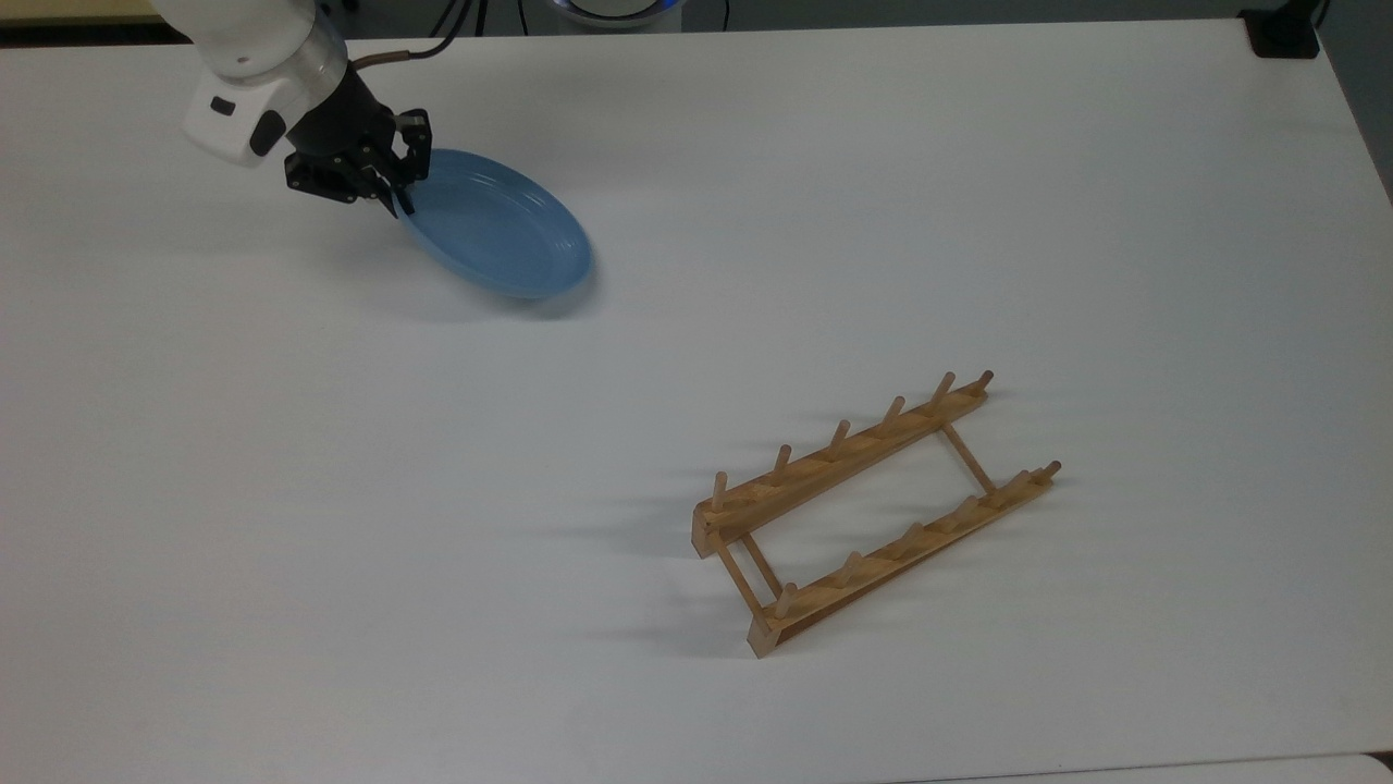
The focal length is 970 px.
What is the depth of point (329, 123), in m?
0.73
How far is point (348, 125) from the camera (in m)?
0.74
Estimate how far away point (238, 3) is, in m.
0.62
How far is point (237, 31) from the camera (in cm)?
63.4
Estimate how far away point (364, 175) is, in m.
0.83
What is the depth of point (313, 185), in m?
0.82
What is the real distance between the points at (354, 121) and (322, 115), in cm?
2.7
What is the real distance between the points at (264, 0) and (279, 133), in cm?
9.6
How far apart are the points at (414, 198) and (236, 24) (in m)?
0.26
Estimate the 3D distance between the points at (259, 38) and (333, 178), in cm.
20.8
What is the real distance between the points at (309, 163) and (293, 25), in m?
0.17
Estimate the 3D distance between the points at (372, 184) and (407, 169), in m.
0.03
